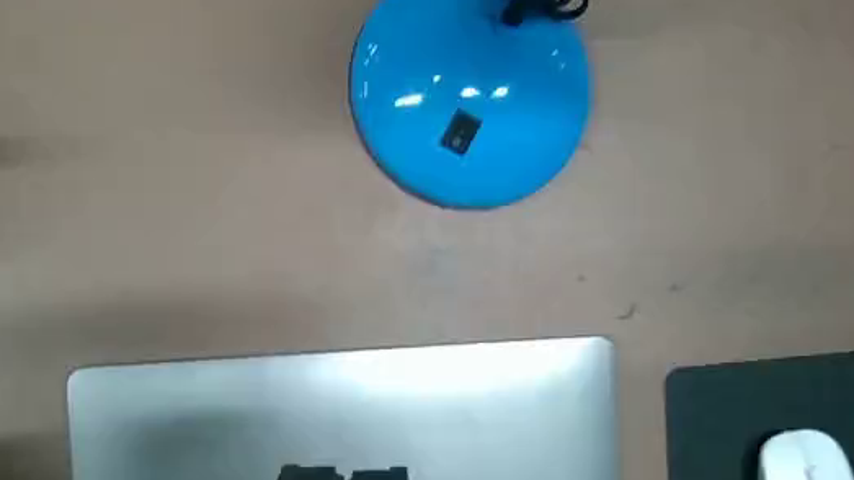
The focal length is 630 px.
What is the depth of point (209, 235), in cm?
34.5
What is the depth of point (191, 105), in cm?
34.2
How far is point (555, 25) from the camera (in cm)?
35.6
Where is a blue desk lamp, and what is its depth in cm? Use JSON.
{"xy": [467, 64], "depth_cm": 35.4}
